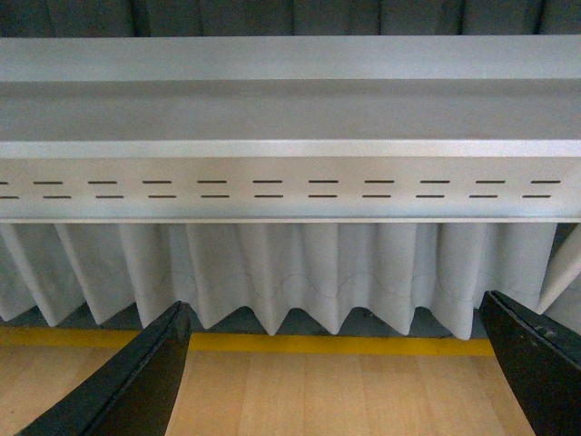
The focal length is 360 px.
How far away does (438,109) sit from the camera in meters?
0.464

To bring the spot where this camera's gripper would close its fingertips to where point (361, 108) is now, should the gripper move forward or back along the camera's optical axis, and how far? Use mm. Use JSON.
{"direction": "forward", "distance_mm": 376}

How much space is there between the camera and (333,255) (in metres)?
0.745

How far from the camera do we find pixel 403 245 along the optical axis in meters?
0.745

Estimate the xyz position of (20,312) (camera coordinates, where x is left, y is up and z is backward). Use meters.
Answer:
(0.545, -0.181, -0.721)

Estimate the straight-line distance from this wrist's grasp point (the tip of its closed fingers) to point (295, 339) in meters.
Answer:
0.708

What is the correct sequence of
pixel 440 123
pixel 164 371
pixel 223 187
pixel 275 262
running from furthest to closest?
pixel 275 262, pixel 223 187, pixel 440 123, pixel 164 371

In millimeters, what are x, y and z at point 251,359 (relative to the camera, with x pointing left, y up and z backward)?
(81, -286, -755)

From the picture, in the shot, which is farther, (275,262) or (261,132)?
(275,262)

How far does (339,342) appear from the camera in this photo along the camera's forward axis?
2.513ft

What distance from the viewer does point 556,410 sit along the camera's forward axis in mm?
75

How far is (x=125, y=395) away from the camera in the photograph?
0.071m

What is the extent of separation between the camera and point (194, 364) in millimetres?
742

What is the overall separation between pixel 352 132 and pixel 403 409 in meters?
0.535

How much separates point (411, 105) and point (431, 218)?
287 millimetres

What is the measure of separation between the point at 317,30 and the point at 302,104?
0.350 ft

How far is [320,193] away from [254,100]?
0.769 feet

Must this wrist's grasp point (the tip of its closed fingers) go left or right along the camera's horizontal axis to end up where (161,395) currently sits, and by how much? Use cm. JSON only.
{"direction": "left", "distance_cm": 3.8}

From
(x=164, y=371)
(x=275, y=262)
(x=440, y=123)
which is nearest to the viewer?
(x=164, y=371)

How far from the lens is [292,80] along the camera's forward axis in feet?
1.532

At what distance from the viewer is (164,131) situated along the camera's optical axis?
48.2 cm

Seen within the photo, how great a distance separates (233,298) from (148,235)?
0.738 feet

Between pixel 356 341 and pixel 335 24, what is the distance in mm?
595

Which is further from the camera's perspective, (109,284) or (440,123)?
(109,284)

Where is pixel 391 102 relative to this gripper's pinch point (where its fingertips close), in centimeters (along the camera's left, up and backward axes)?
(-12.4, 18.0, -37.2)

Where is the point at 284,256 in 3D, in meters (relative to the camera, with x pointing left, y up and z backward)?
(0.013, -0.071, -0.750)

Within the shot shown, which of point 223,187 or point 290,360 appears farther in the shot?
point 290,360
